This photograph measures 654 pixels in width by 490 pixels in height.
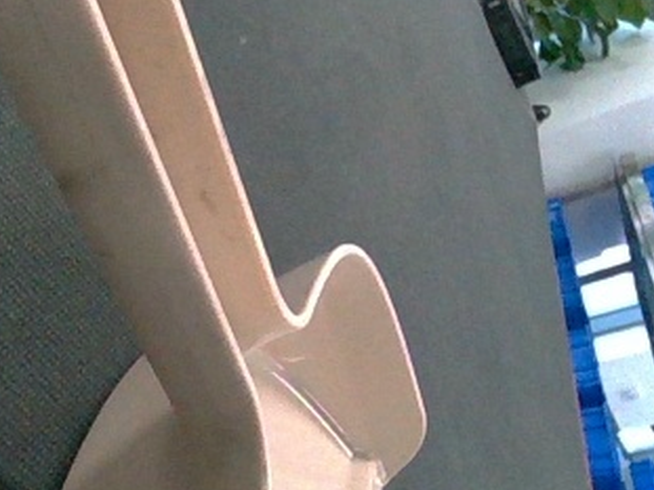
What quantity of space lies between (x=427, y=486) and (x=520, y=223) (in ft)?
1.87

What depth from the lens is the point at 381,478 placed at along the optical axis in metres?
0.33

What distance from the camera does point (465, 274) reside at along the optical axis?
0.62 m

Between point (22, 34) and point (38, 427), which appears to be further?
point (38, 427)

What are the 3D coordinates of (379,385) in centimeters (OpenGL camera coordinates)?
(1.9, -5.2, -31.2)

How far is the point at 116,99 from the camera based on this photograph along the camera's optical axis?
0.11 meters

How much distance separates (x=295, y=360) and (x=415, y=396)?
0.06 metres

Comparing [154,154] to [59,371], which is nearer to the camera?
[154,154]

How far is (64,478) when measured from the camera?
0.600 feet

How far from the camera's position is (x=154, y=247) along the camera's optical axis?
119mm

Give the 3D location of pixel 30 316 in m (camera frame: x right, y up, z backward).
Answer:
(-0.069, -0.016, -0.190)

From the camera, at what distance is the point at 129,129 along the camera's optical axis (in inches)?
4.36

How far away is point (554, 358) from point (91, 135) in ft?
2.70

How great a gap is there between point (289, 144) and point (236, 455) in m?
0.26

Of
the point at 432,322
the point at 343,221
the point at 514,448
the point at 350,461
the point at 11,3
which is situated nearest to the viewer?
the point at 11,3

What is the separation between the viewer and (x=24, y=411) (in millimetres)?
179

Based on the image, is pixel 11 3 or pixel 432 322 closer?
pixel 11 3

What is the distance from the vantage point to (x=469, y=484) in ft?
1.56

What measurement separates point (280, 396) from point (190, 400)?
0.491 ft

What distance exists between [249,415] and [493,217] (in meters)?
0.68

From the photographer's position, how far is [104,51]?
0.11 m

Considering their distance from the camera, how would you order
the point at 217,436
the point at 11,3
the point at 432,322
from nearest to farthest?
the point at 11,3, the point at 217,436, the point at 432,322

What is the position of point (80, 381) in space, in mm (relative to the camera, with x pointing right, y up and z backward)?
(-60, -33, -199)
